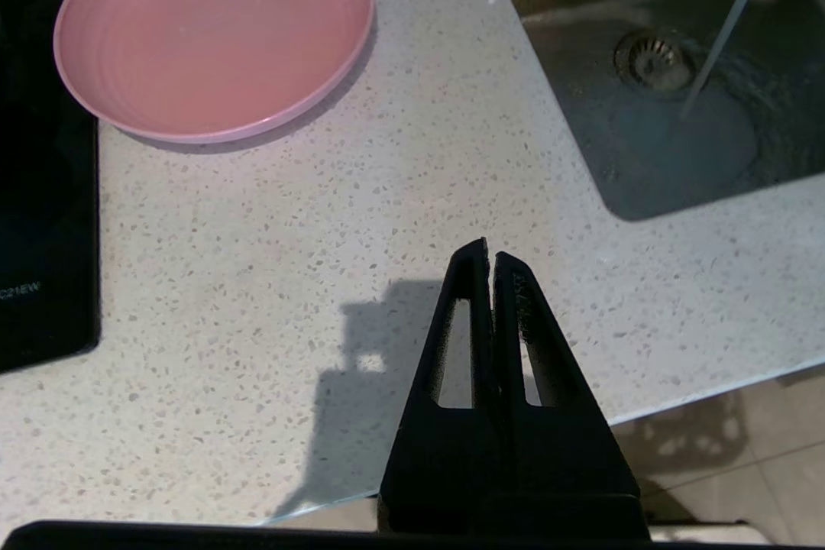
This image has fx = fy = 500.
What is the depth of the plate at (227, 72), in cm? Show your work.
True size ≈ 18.0 cm
Edge pixels: (58, 72), (348, 72)
Apparent size = 348 - 58 = 290 px
Depth = focal length · true size / apparent size = 500 · 18.0 / 290 = 31.0 cm
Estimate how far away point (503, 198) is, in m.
0.290
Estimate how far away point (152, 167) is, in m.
0.305
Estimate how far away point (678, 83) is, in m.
0.599
